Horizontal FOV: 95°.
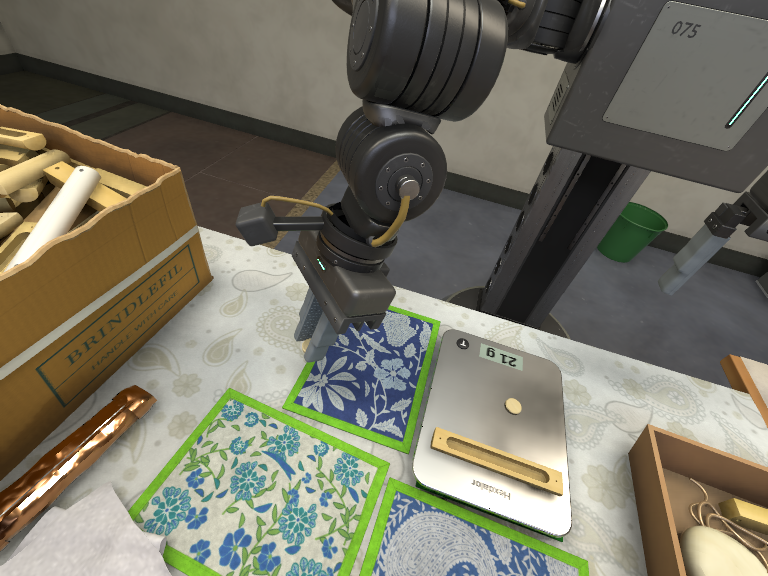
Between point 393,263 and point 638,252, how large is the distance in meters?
1.44

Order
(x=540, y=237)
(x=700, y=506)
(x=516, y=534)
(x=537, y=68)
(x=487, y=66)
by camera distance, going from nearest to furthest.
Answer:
(x=487, y=66)
(x=516, y=534)
(x=700, y=506)
(x=540, y=237)
(x=537, y=68)

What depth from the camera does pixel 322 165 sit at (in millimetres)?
2405

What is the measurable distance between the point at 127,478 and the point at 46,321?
0.17 m

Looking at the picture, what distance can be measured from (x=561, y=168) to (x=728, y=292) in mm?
1938

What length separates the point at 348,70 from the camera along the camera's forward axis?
0.24m

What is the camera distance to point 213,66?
235.4 cm

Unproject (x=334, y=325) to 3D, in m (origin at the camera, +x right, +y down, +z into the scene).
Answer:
(-0.043, 0.032, 0.304)

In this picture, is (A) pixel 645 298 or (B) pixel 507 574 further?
(A) pixel 645 298

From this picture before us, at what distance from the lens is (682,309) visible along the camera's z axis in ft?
6.07

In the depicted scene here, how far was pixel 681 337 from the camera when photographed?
5.575 ft

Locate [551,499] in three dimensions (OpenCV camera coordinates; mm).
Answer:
(175, 221, 368)

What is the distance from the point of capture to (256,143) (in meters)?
2.50

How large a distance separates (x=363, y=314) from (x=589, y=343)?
1609 mm

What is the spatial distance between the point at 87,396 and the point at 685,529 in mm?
669

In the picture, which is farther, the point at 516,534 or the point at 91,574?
the point at 516,534

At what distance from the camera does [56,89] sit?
266.1 centimetres

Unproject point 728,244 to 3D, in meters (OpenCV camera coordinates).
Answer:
(2.072, -0.262, 2.123)

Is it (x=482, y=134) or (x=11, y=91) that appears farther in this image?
(x=11, y=91)

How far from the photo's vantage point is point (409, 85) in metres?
0.21

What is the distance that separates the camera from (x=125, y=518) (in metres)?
0.32

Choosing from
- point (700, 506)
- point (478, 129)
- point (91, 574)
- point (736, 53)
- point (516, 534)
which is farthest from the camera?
point (478, 129)

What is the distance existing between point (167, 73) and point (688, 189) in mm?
3420
